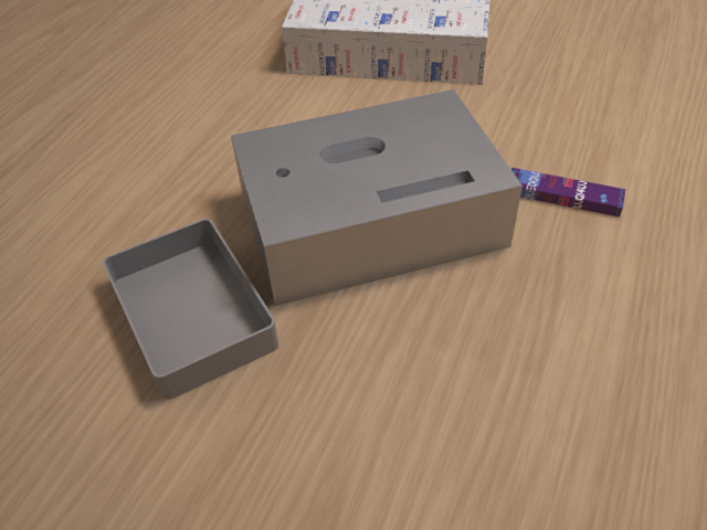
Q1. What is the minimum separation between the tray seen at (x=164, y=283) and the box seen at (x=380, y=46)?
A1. 11 inches

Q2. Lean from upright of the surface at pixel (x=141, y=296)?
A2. 90 degrees

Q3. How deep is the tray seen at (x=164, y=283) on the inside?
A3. 1 inch

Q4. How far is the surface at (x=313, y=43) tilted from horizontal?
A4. 90 degrees

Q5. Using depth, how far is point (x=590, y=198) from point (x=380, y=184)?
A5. 8 inches

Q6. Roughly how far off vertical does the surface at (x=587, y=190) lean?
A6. 90 degrees

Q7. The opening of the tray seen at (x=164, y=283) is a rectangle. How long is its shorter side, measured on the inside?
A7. 4 inches

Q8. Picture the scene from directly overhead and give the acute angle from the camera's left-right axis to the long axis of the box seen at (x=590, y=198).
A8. 20 degrees

